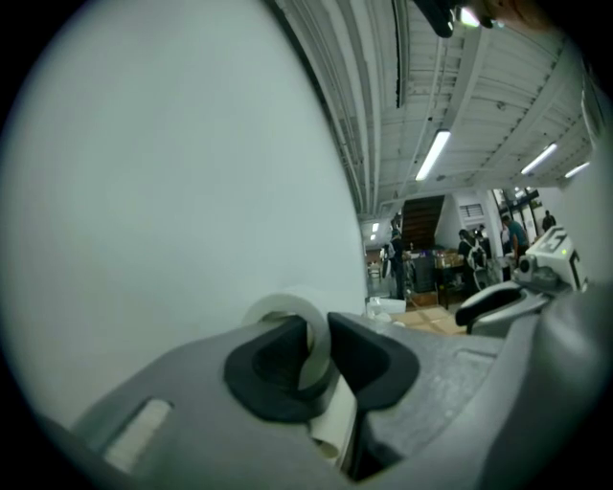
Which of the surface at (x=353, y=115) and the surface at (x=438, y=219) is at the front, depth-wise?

the surface at (x=353, y=115)

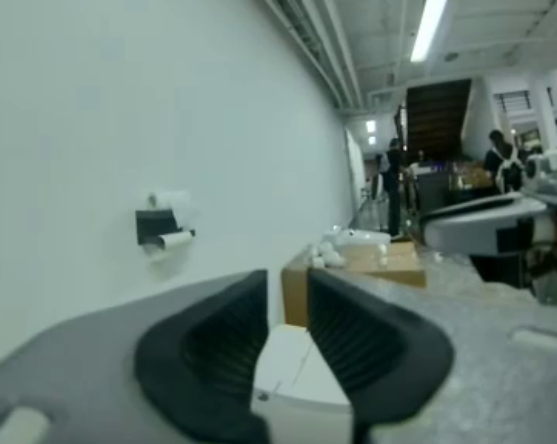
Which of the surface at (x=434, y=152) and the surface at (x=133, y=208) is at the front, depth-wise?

the surface at (x=133, y=208)

